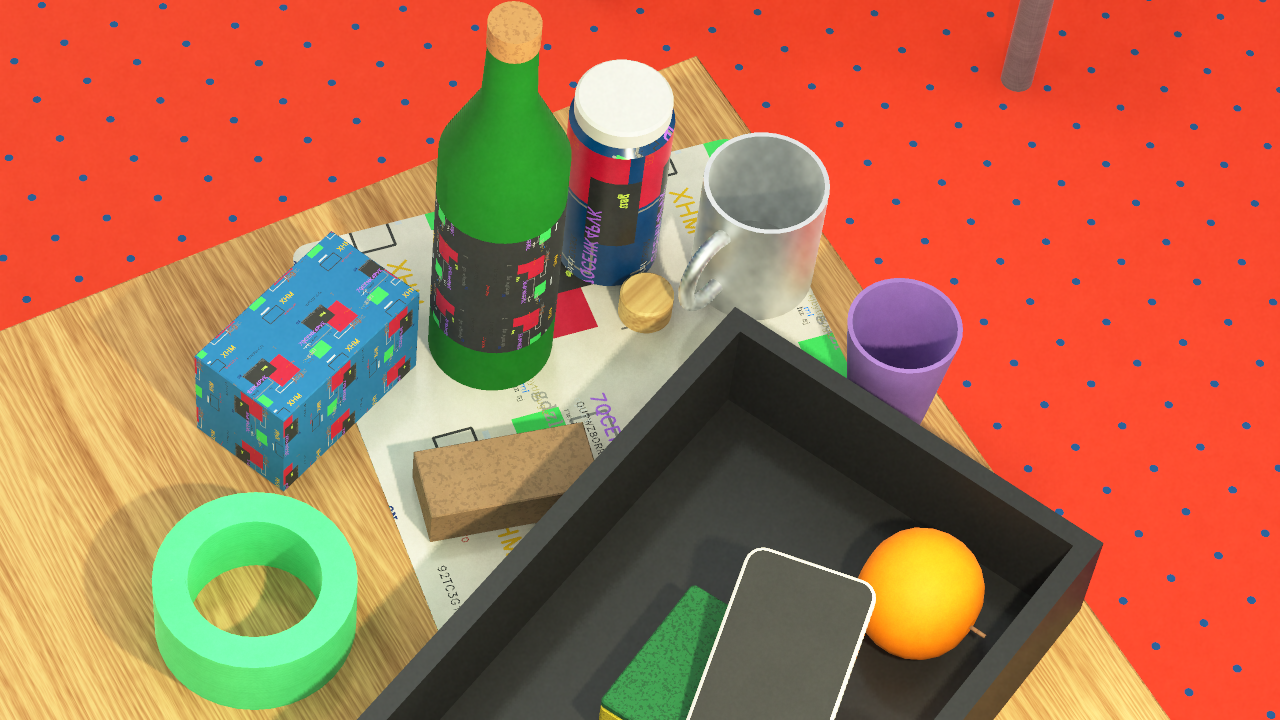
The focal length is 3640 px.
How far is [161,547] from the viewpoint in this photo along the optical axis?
2061 mm

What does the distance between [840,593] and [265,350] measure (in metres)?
0.363

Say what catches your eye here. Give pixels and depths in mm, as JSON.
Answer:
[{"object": "cylinder", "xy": [645, 302], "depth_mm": 2216}, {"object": "mug", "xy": [759, 200], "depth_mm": 2261}]

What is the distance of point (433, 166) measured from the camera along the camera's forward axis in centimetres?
229.0

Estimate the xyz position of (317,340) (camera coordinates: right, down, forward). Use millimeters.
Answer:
(-187, -11, 2114)

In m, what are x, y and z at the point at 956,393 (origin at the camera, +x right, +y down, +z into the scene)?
(0.259, 0.027, 2.977)

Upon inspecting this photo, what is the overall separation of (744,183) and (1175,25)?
3.522 feet

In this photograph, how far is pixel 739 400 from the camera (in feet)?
7.202

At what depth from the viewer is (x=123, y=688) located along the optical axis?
2062 mm

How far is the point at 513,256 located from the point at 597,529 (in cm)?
16.9

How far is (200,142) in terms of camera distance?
10.046 ft

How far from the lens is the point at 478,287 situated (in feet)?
6.924

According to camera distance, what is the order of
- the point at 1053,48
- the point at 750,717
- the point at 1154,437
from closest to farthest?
the point at 750,717
the point at 1154,437
the point at 1053,48

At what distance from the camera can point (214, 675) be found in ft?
6.678

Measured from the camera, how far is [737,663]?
2.025 metres

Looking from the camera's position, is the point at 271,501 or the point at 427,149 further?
the point at 427,149

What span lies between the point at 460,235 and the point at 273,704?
28.7cm
